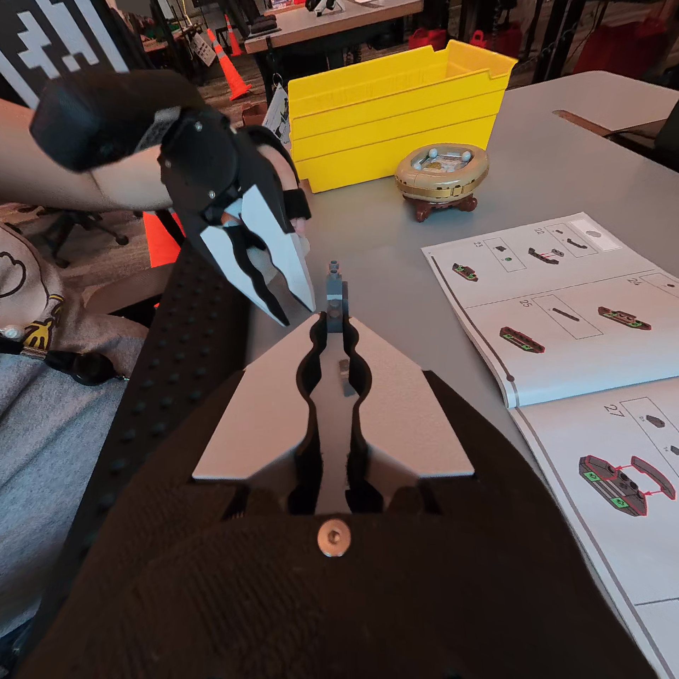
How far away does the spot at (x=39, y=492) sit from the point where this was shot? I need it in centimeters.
~22.1 centimeters
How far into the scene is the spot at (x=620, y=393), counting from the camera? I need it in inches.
~7.4 inches
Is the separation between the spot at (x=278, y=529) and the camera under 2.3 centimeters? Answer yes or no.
no
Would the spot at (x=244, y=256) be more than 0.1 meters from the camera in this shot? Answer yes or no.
yes
